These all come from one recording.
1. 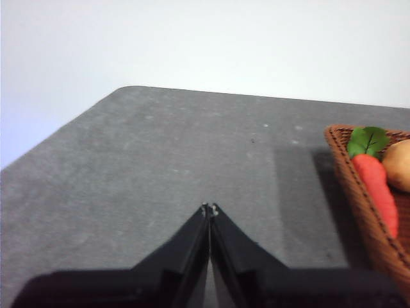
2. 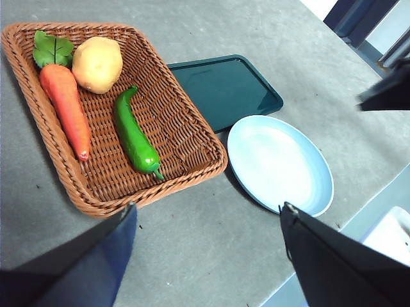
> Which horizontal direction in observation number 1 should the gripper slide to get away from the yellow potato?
Left.
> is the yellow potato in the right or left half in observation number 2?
Left.
